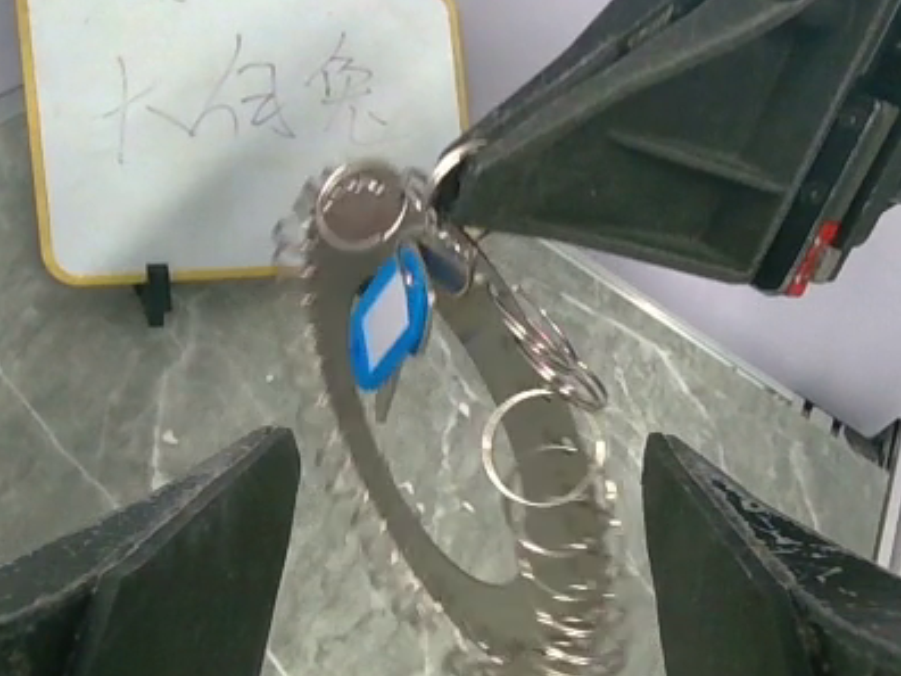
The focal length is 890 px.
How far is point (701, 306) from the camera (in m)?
0.792
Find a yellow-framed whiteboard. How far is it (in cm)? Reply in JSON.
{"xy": [194, 87], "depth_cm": 58.1}
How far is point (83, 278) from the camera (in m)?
0.544
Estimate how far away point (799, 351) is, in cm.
78.5
